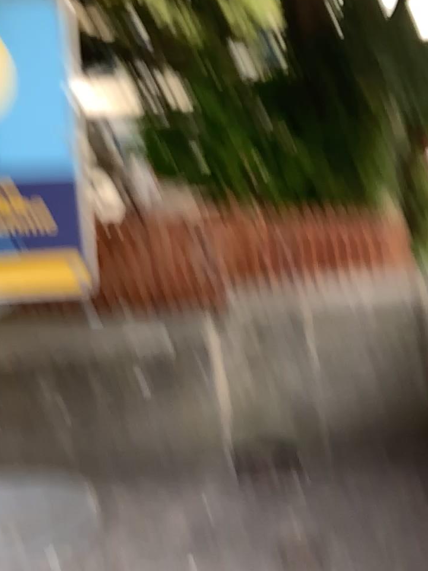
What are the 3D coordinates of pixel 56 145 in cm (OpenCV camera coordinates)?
(-66, -59, 403)

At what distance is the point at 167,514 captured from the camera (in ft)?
13.5

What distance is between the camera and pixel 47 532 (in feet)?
13.4

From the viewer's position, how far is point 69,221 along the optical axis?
411 cm

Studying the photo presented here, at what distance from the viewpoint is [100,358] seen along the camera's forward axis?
4684mm

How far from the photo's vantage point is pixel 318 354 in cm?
456

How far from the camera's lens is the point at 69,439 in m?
4.78

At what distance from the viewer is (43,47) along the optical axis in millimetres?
3940

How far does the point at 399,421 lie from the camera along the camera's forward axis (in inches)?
180

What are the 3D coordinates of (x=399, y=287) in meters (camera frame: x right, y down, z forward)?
(0.88, 0.01, 4.48)

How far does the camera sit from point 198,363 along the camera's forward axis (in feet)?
15.2
